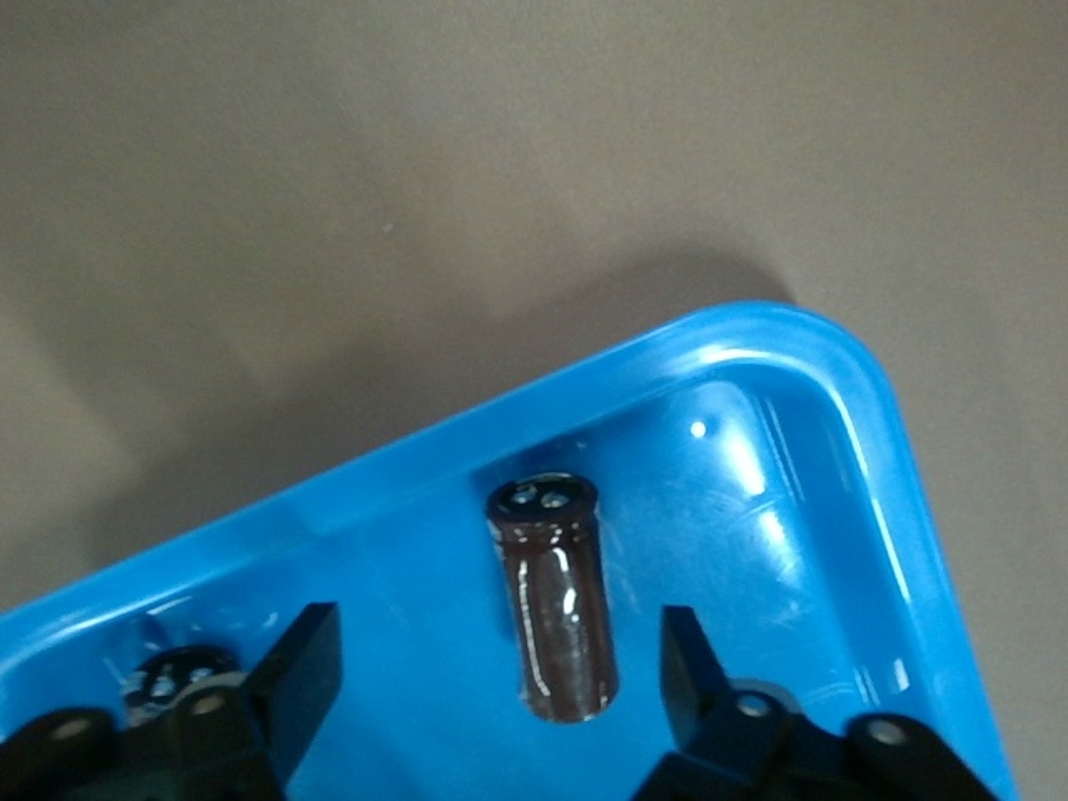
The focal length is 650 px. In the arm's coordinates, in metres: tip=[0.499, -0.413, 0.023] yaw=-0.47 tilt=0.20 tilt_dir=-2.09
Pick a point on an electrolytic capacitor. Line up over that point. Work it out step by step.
Electrolytic capacitor: pixel (554, 609)
Where the gripper would land: (505, 587)
Gap right in the picture: about 0.015 m
Gap up in the picture: about 0.011 m, after correcting for the viewing angle (in raw pixels, the point is below the landing spot)
Picture right, in the arm's axes = (cos(yaw), sin(yaw)) = (cos(-0.47), sin(-0.47)) = (0.892, -0.453)
Picture up, in the arm's axes = (-sin(yaw), cos(yaw)) = (0.453, 0.892)
Move = gap right * picture right + gap up * picture up = 0.015 * (0.892, -0.453) + 0.011 * (0.453, 0.892) = (0.018, 0.003) m
Target = tip + move = (0.499, -0.413) + (0.018, 0.003) = (0.517, -0.410) m
Length of the move = sqrt(0.018^2 + 0.003^2) = 0.018 m
Lined up before the move (within 0.02 m)? 0.018 < 0.02, so yes
